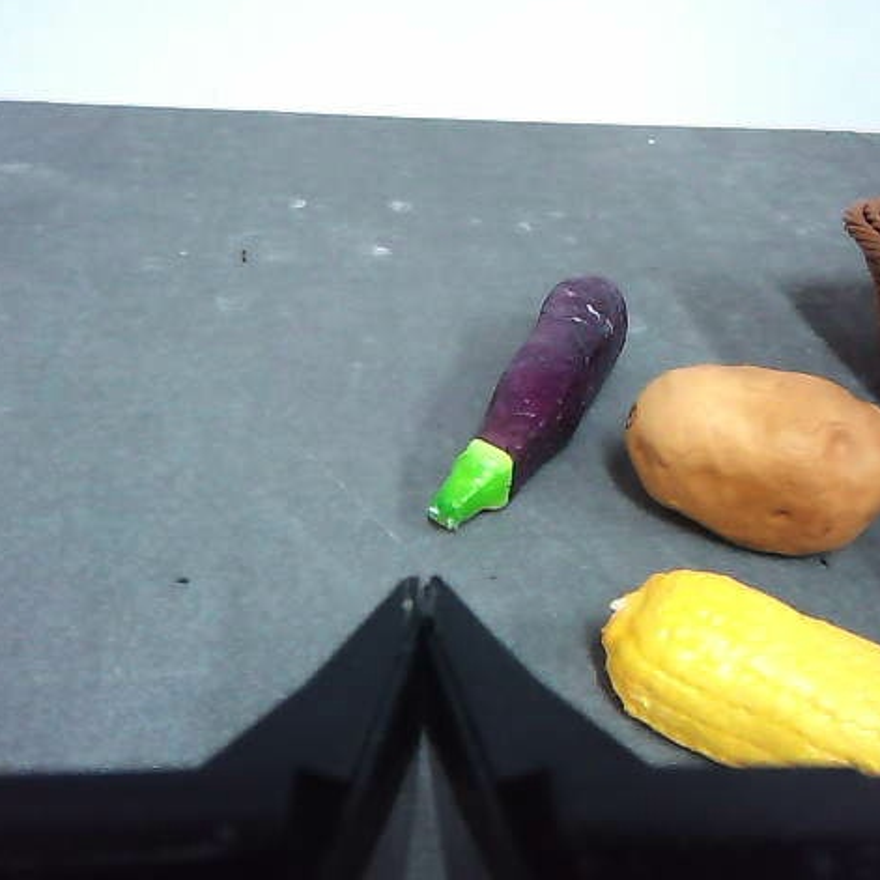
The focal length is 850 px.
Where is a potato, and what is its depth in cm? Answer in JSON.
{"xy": [772, 458], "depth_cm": 27.1}
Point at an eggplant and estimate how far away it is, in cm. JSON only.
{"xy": [544, 389], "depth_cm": 32.0}
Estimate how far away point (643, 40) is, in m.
0.697
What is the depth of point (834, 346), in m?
0.435
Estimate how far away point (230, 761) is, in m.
0.079
